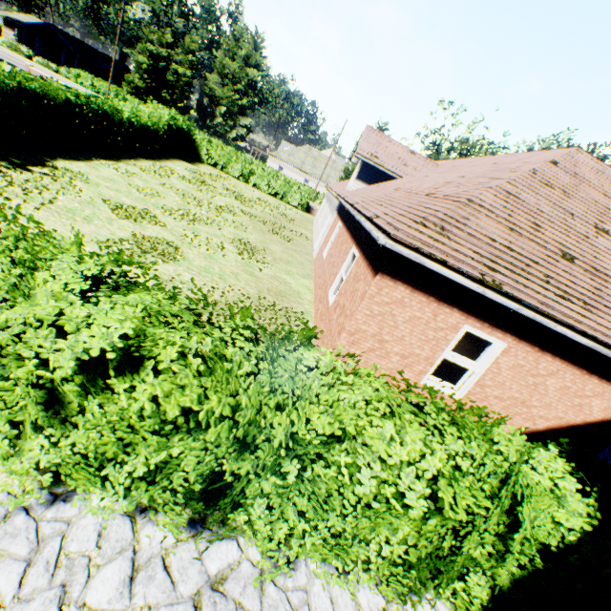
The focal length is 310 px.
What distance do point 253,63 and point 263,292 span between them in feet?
262

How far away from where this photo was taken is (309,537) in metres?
2.92

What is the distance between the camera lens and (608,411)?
22.6ft

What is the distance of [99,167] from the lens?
1345 centimetres

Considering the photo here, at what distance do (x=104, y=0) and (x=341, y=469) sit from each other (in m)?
99.5

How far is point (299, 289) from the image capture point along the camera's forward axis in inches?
446

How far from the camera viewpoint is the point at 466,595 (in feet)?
11.4

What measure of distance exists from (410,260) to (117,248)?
23.4ft

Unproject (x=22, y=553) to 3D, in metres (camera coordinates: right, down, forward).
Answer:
(-2.42, 2.12, 2.62)

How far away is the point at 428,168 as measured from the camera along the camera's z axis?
15.9 meters

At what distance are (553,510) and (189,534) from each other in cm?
371

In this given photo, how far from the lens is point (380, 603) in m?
3.51

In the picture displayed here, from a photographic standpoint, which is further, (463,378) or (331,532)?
(463,378)

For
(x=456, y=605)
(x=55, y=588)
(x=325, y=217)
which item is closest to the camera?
(x=55, y=588)

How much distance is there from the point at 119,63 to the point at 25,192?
7166 cm

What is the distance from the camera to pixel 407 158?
51.4ft

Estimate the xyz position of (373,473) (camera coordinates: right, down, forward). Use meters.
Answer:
(0.55, 1.35, 2.46)

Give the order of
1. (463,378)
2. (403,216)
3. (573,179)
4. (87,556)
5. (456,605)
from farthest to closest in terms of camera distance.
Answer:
(463,378)
(573,179)
(403,216)
(456,605)
(87,556)

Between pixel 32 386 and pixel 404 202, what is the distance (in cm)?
812

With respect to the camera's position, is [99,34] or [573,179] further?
[99,34]

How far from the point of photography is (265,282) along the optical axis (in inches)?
413

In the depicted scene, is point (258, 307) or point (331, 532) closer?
point (331, 532)

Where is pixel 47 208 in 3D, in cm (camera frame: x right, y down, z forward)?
(-680, -255, 805)
